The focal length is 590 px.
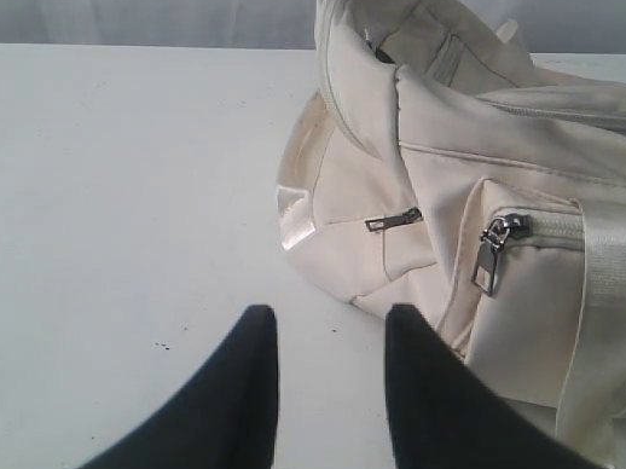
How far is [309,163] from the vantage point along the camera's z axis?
406mm

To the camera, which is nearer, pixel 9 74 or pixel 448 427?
pixel 448 427

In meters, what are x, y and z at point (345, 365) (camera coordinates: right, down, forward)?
(0.017, 0.068, 0.317)

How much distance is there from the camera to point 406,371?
9.5 cm

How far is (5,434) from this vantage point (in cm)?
28.8

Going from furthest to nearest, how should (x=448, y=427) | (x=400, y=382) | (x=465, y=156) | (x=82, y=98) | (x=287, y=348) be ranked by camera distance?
(x=82, y=98), (x=287, y=348), (x=465, y=156), (x=400, y=382), (x=448, y=427)

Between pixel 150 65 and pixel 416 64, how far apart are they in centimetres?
36.2

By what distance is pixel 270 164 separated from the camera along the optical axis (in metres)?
0.481

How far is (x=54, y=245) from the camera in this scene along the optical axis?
0.393 m

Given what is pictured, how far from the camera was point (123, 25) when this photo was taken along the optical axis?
0.747m

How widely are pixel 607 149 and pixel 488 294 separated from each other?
0.257 ft

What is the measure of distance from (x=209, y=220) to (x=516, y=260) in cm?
24.4

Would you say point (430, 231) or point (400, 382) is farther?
point (430, 231)

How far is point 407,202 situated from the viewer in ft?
1.119

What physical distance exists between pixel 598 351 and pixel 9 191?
396mm

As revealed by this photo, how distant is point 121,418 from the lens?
0.295 metres

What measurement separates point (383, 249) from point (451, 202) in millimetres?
79

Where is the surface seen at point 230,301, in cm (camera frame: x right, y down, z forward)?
(-4.9, 3.9, 35.7)

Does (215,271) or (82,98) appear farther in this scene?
(82,98)

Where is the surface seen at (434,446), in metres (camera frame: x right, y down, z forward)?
(0.015, 0.026, 0.077)

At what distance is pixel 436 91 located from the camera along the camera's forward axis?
0.254 metres

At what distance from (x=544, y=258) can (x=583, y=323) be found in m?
0.028

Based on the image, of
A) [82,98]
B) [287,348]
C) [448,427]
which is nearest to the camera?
[448,427]
